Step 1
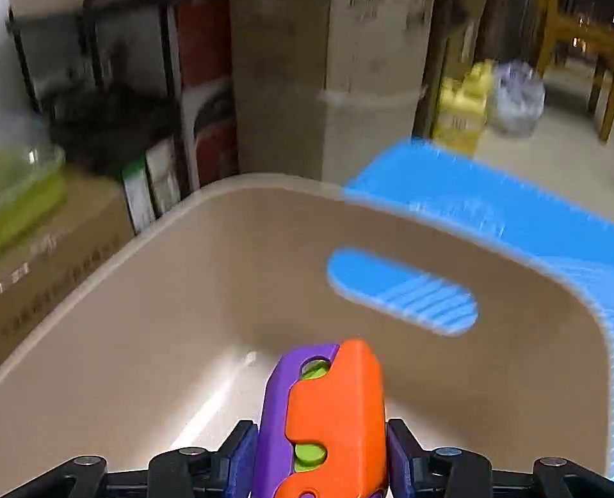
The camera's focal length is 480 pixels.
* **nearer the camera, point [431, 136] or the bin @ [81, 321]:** the bin @ [81, 321]
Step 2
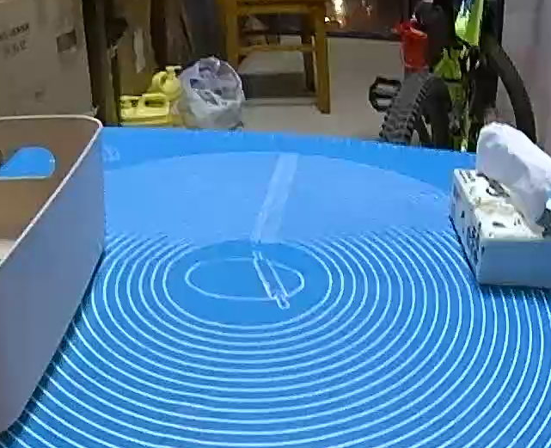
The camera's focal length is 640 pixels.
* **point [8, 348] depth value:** 13.6 inches
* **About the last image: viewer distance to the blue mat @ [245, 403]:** 15.9 inches
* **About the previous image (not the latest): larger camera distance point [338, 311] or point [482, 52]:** point [482, 52]
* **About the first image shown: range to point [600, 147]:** 63.8 inches
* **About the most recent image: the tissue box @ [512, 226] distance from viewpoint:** 20.4 inches
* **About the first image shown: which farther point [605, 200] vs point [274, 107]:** point [605, 200]
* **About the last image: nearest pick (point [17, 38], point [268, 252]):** point [268, 252]
